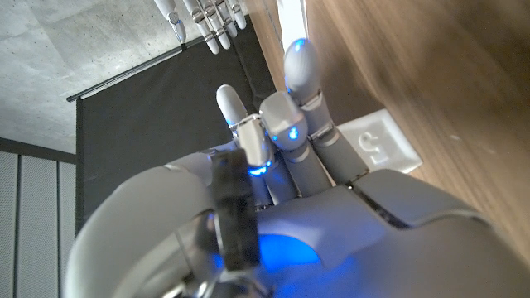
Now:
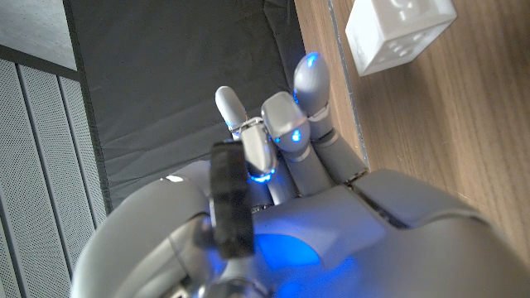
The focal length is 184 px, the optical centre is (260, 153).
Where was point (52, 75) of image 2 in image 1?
[52, 162]
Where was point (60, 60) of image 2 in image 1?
[63, 147]
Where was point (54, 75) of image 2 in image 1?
[54, 161]
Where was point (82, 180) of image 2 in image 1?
[57, 275]
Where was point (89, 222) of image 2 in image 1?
out of view
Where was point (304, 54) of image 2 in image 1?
hidden
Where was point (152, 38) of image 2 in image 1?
[152, 130]
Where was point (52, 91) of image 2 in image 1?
[48, 177]
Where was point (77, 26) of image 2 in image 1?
[84, 124]
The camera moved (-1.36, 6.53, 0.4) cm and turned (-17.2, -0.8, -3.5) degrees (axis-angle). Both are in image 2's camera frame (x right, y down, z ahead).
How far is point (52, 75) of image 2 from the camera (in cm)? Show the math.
Match in image 1: (52, 162)
Lens distortion: small, but non-square pixels can throw off triangulation
Depth by eye ~ 126.4 cm
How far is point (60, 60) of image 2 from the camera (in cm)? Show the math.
Match in image 1: (63, 147)
Lens distortion: small, but non-square pixels can throw off triangulation
Depth by eye ~ 127.4 cm
